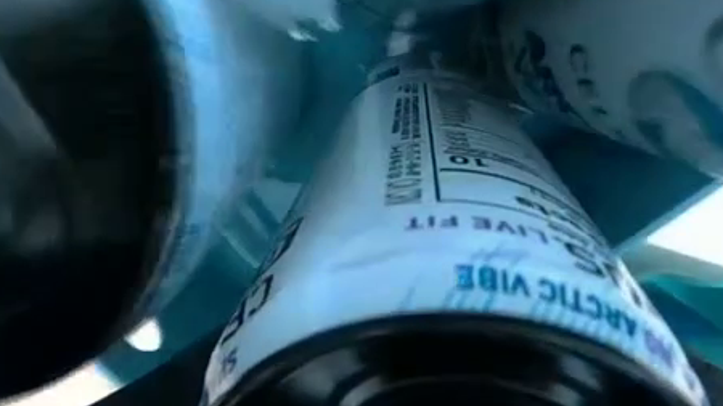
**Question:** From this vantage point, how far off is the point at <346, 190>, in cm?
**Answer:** approximately 7.8cm

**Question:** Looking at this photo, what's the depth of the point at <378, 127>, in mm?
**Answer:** approximately 101mm

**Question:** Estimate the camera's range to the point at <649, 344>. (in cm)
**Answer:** approximately 5.4cm

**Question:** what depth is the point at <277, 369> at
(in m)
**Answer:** approximately 0.054m

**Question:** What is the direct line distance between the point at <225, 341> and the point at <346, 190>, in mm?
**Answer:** approximately 29mm

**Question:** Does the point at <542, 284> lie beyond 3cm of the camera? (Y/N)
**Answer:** Y

